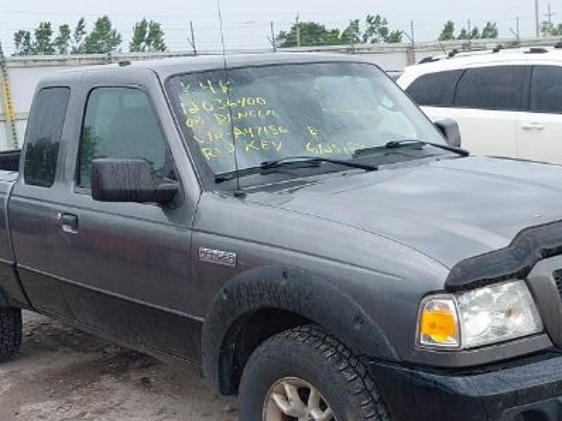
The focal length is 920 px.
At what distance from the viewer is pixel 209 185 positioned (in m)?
4.02

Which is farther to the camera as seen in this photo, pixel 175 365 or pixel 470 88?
pixel 470 88

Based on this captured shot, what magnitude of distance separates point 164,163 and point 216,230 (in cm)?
55

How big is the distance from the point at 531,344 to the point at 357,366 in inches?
24.5

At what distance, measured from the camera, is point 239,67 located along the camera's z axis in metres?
4.50

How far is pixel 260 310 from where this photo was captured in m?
3.64

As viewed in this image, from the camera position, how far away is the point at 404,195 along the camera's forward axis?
372 cm

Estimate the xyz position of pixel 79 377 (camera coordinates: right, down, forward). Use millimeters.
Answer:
(-1285, 1070, 5825)

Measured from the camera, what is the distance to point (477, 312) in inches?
119

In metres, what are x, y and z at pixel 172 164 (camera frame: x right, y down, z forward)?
(-0.48, -0.20, 4.15)

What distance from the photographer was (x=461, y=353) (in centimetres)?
298

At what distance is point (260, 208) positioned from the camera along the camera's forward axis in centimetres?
374

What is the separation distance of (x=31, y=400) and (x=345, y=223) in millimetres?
2912

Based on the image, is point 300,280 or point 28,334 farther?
point 28,334

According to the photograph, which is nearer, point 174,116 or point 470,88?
point 174,116

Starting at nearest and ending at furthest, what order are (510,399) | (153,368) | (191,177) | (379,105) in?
(510,399), (191,177), (379,105), (153,368)

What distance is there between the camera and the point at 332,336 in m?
3.39

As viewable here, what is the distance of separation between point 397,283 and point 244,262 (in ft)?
2.59

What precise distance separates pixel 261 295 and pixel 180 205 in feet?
2.33

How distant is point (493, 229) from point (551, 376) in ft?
1.87

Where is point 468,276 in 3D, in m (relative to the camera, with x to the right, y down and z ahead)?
(0.62, 0.22, 3.01)

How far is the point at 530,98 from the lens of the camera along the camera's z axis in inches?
352

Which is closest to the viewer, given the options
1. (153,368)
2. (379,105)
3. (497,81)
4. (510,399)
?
(510,399)
